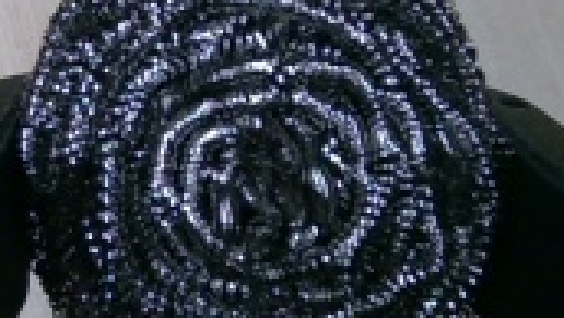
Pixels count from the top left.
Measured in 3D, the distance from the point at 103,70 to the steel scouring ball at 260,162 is 1.7 centimeters.
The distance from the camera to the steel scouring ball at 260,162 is 6.4 centimeters.
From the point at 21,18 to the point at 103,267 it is 8.8 centimeters.
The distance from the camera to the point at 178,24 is 6.4 centimeters.
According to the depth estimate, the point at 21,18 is 13.7 centimeters from the camera.
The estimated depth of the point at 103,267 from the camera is 6.6 centimeters.
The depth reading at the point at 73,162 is 6.6 centimeters.
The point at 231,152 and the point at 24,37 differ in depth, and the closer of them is the point at 231,152.
